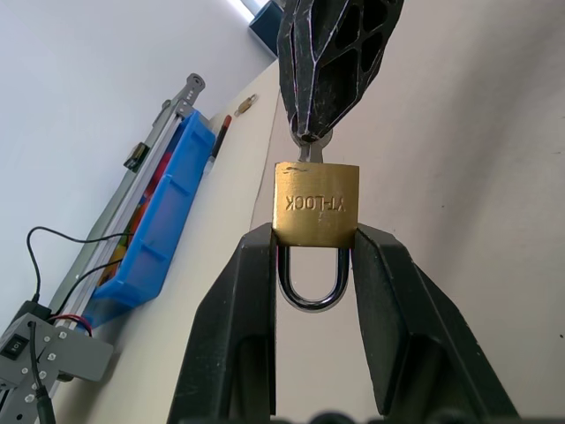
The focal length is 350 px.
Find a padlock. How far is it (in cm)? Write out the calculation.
Location: (316, 194)
Opposite edges: (274, 203), (357, 206)
Size in the image = √((357 − 274)² + (206 − 203)²) = 83 px
True size ≈ 2.4 cm
Depth = focal length × true size / size in the image = 350 × 2.4 / 83 = 10.1 cm
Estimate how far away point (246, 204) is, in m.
0.396
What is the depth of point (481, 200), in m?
0.185
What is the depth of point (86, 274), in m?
0.396
